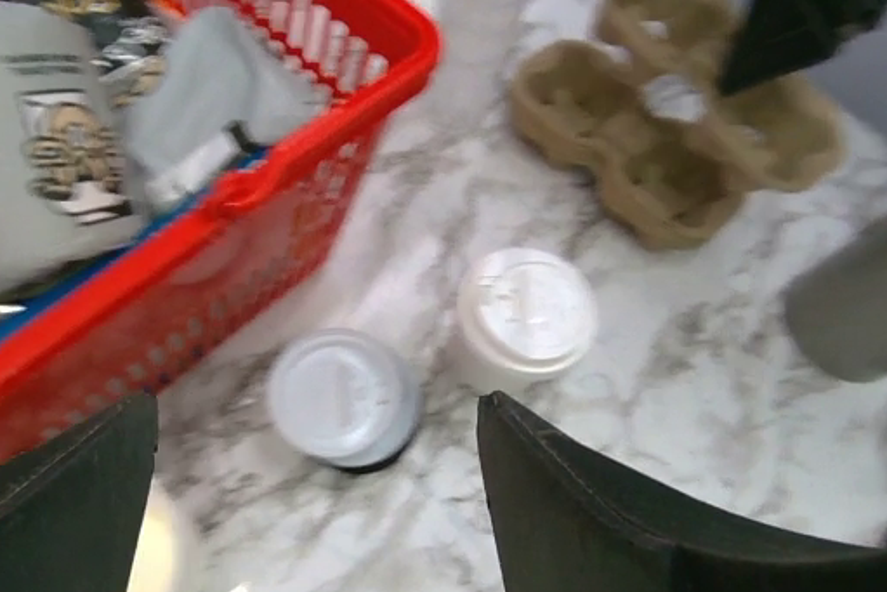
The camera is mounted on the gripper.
Q: Measured side to side, is the white lid larger than 8 cm?
A: Yes
Q: hey which is further back, the takeout coffee or the red basket
A: The takeout coffee, it's more distant.
Q: Please work out how wide the takeout coffee is. Use cm. No need to be exact.
A: Approximately 9 cm.
